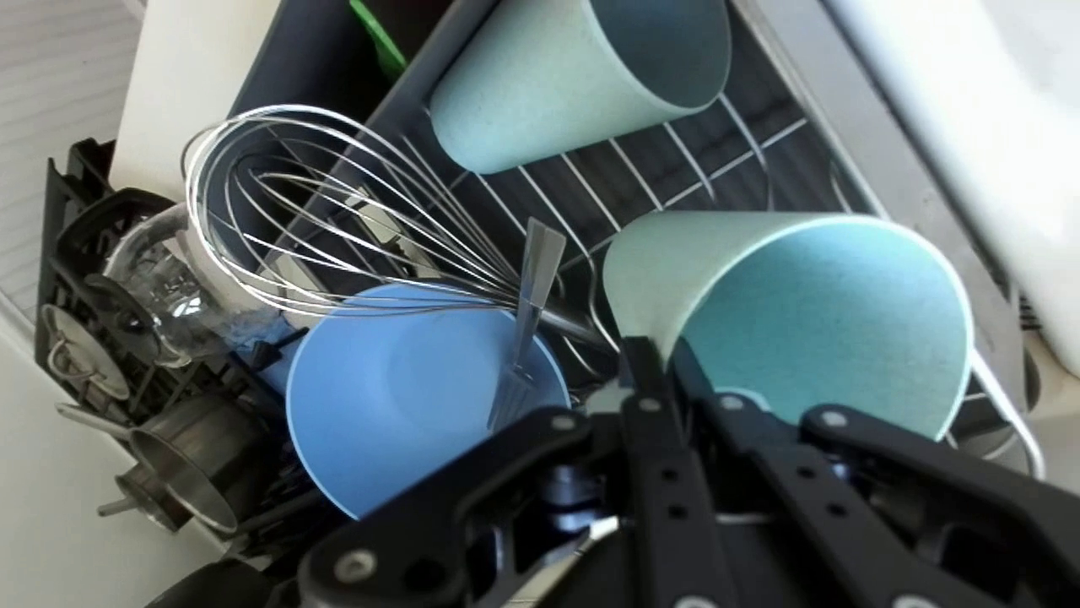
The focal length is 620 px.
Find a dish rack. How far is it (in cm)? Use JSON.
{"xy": [796, 146], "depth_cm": 29.6}
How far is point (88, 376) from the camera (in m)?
1.065
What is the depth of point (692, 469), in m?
0.098
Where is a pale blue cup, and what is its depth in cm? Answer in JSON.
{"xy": [575, 70], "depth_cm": 22.6}
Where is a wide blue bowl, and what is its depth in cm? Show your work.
Position in the image: (395, 372)
Edge pixels: (288, 414), (488, 412)
Size in pixels = √((488 − 288)² + (414 − 412)²) = 200 px
Real size ≈ 12.8 cm
Depth = focal length × real size / size in pixels = 620 × 12.8 / 200 = 39.7 cm
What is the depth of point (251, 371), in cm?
78.8
